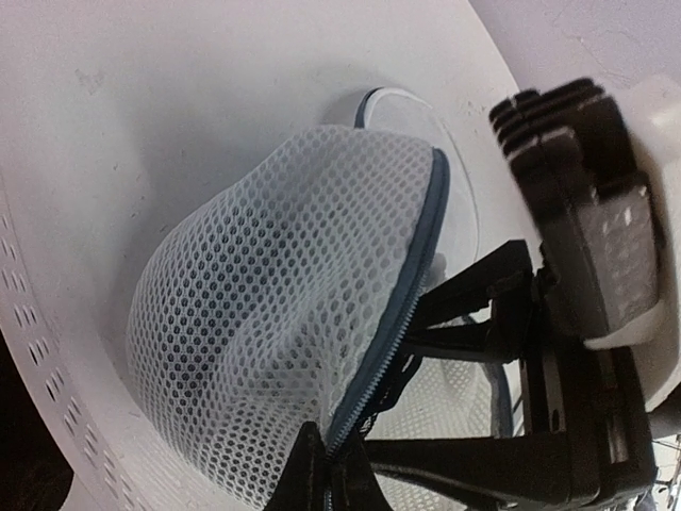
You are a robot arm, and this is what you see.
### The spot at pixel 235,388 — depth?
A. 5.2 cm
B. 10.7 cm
B. 10.7 cm

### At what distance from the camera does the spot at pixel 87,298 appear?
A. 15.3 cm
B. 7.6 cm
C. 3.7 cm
A. 15.3 cm

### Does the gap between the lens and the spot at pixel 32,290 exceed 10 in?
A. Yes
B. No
B. No

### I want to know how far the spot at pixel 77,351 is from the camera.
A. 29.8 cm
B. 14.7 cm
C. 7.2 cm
B. 14.7 cm

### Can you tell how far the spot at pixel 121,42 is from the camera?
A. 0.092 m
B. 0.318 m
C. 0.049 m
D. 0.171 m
D. 0.171 m

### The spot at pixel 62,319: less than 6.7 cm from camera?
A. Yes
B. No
B. No

